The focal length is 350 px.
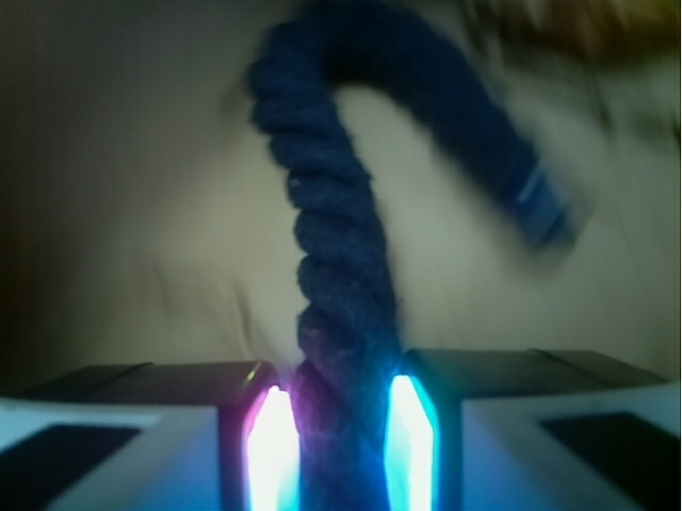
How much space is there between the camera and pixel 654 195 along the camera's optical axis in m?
0.068

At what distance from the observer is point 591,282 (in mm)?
69

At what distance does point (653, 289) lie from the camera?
2.53 inches

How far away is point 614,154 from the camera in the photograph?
0.240ft

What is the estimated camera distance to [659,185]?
6.8 cm

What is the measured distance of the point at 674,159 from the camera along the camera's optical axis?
0.068 metres

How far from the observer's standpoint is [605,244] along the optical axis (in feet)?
0.228

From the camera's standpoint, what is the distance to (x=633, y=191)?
7.0 cm

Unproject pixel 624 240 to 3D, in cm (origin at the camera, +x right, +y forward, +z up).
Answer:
(6.3, 6.8, 0.4)

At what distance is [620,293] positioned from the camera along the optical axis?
6.6 centimetres
